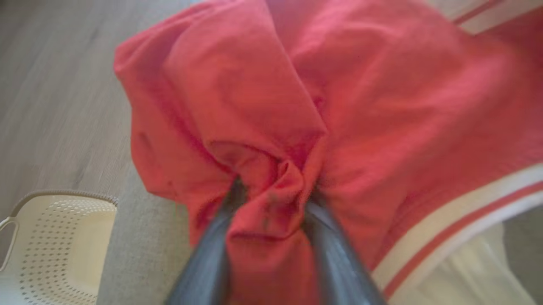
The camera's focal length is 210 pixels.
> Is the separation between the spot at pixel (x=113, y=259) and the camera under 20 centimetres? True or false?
true
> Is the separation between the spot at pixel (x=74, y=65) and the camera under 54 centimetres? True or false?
false
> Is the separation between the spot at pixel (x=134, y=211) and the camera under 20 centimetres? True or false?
true
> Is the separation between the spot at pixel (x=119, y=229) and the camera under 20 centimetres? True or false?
true
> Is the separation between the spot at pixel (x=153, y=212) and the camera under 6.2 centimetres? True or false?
false
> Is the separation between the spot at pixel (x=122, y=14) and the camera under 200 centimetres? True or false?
true
